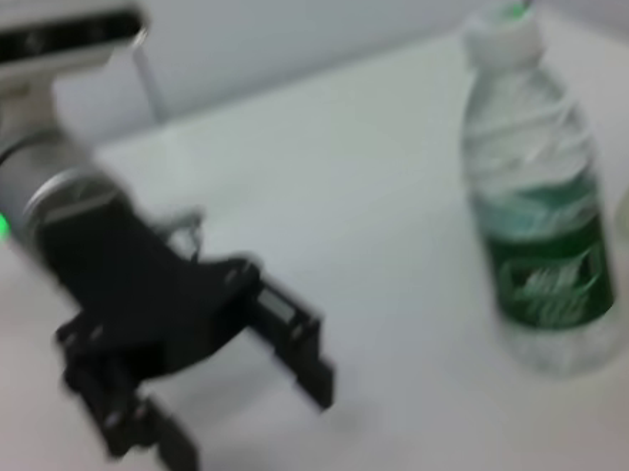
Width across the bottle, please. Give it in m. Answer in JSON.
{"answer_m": 0.056}
